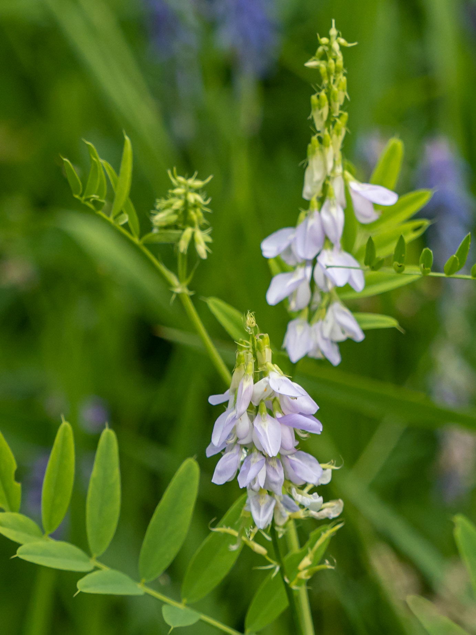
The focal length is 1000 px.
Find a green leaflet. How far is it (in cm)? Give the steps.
Pixel: (103, 494)
Opposite edges: (98, 555), (108, 428)
Apparent size = √((108 − 98)² + (555 − 428)²) = 127 px
Physical size ≈ 3.4 cm
Distance = focal length × physical size ÷ apparent size = 1000 × 3.4 ÷ 127 = 26.8 cm
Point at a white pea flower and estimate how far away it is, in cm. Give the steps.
Pixel: (368, 199)
Opposite edges: (351, 199), (397, 199)
Apparent size = 397 − 351 = 46 px
Physical size ≈ 1.2 cm
Distance = focal length × physical size ÷ apparent size = 1000 × 1.2 ÷ 46 = 26.1 cm
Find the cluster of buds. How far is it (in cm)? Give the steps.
Pixel: (321, 226)
Opposite edges: (311, 356), (334, 28)
Apparent size = √((334 − 311)² + (356 − 28)²) = 329 px
Physical size ≈ 8.5 cm
Distance = focal length × physical size ÷ apparent size = 1000 × 8.5 ÷ 329 = 25.8 cm
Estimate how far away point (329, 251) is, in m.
0.260
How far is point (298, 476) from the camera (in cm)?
22.7
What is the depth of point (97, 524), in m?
0.267
